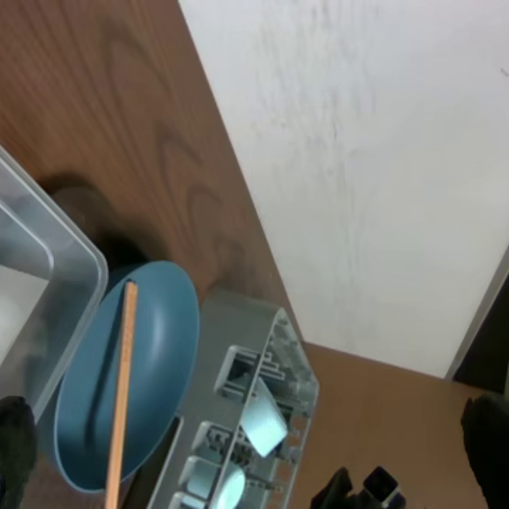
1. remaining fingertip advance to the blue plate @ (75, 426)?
0.226m
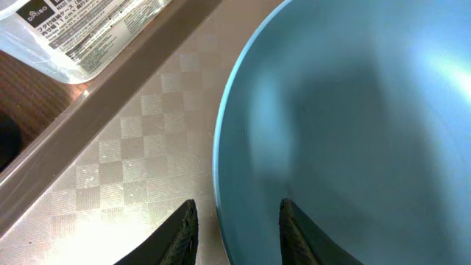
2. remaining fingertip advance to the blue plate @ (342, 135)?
0.062m
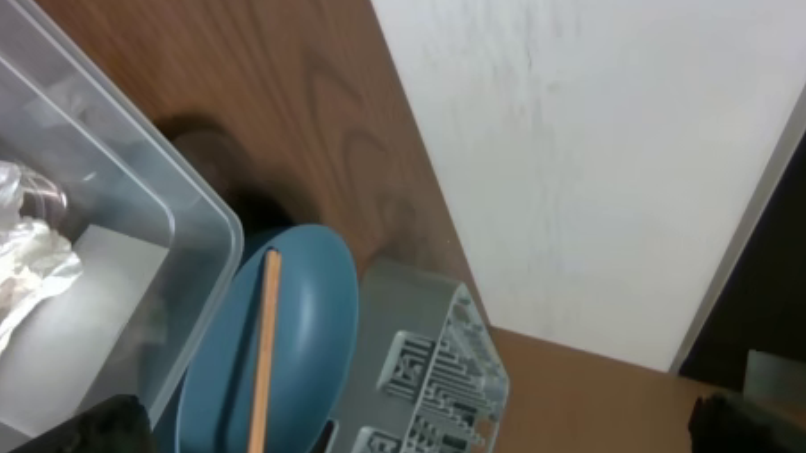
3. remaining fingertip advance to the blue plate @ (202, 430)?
0.228m
